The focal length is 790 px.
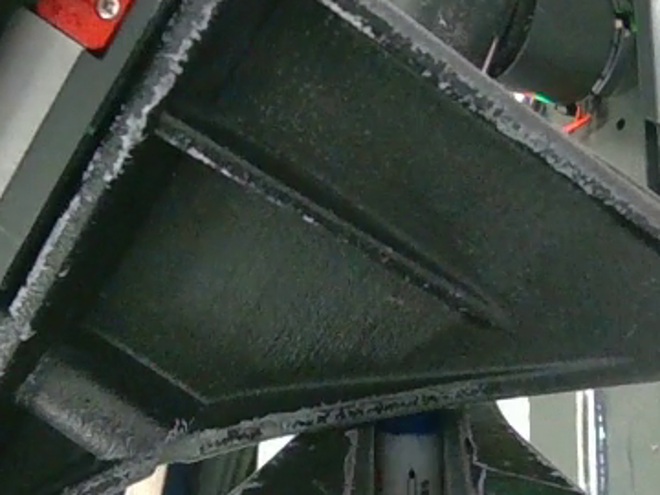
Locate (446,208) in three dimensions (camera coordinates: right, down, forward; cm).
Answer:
(1.4, -0.5, 9.5)

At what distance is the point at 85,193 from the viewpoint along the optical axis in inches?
3.55

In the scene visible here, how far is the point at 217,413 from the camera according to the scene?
0.341ft

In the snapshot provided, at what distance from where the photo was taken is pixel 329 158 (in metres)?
0.092

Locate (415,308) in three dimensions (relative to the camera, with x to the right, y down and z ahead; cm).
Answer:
(1.1, 0.8, 10.1)

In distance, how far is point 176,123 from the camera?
0.089 m

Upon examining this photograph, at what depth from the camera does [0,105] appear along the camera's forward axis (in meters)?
0.087

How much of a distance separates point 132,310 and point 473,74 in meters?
0.050

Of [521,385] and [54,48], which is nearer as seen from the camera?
[54,48]

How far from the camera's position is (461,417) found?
10.6cm

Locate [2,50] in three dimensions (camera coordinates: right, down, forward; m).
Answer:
(-0.033, -0.020, 0.086)

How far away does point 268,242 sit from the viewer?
9.6cm

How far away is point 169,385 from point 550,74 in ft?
1.057

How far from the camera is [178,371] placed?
104 mm

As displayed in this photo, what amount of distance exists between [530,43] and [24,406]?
32.0 cm

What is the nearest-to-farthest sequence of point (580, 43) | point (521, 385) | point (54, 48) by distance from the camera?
point (54, 48), point (521, 385), point (580, 43)

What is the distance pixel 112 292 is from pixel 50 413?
0.018 metres

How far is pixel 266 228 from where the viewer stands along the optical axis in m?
0.095

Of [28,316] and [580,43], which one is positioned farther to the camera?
[580,43]

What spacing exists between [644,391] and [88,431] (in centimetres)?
30.5

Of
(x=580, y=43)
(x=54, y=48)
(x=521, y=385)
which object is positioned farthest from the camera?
(x=580, y=43)

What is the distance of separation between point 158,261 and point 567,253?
5.0 cm
